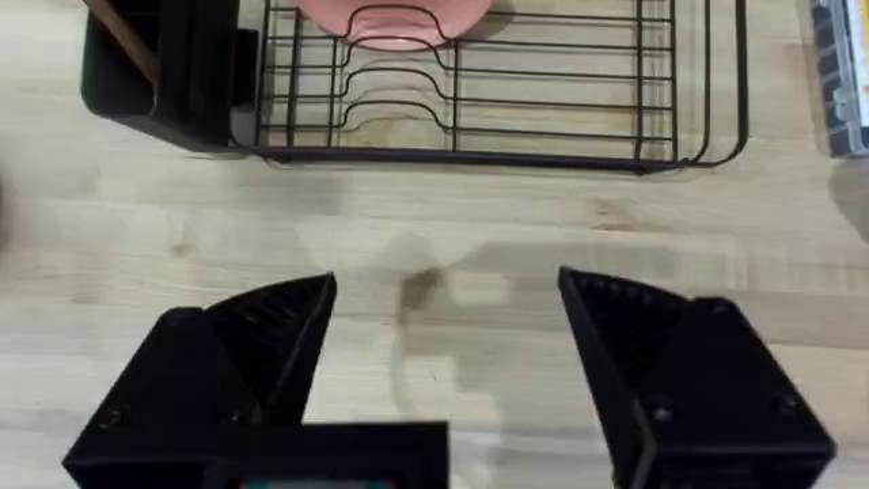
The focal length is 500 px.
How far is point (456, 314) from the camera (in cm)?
43.7
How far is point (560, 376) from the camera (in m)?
0.431
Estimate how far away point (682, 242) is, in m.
0.443
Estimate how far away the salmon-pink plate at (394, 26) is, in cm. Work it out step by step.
Physical size ≈ 13.3 cm
Edge pixels: (319, 25), (474, 25)
Apparent size = 474 - 319 = 155 px
Depth = focal length × physical size / apparent size = 500 × 13.3 / 155 = 42.9 cm
